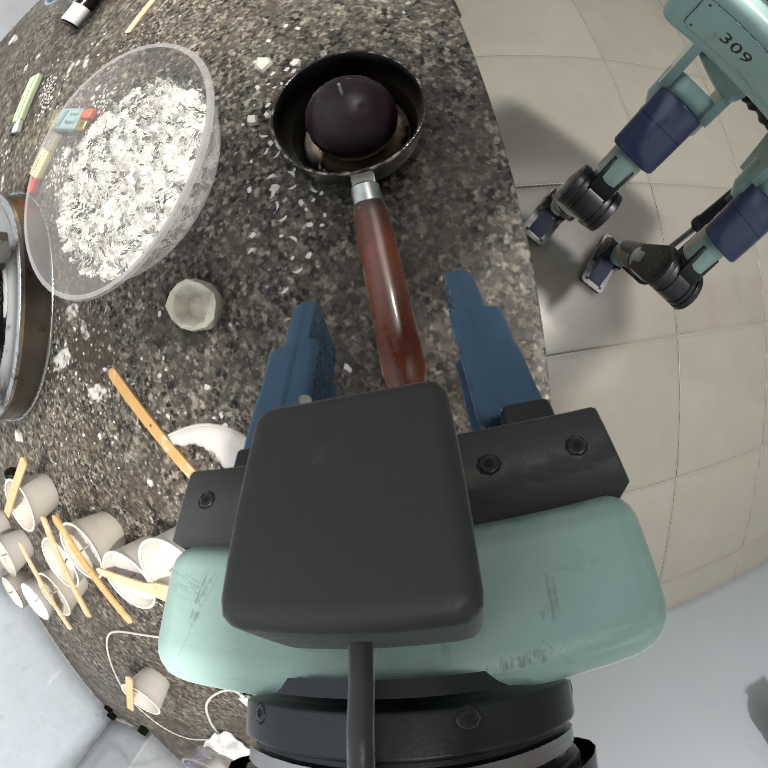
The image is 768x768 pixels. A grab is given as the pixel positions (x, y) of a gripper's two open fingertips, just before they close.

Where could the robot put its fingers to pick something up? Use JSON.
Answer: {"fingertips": [[197, 346], [203, 263]]}

